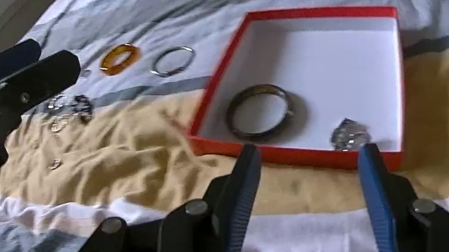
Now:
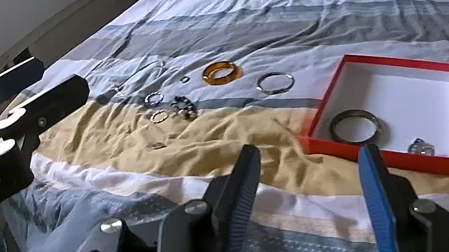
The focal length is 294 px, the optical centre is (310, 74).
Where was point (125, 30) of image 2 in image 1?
[47, 27]
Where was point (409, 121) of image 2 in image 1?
[334, 94]
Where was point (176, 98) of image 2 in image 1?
[76, 98]
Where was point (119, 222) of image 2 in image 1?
on the gripper
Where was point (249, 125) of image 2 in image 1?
[134, 124]
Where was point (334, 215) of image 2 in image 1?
hidden
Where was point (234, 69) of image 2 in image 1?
[132, 51]
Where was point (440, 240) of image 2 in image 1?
on the gripper
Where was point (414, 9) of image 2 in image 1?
out of view
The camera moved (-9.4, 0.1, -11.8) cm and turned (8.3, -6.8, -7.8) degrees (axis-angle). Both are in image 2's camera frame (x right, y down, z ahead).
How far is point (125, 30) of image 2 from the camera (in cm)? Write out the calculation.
In image 1: (47, 27)
Lens distortion: too large to triangulate
Estimated depth ~ 92.1 cm
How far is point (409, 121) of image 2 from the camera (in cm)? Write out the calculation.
In image 1: (334, 94)
Lens distortion: too large to triangulate
Estimated depth ~ 43.1 cm
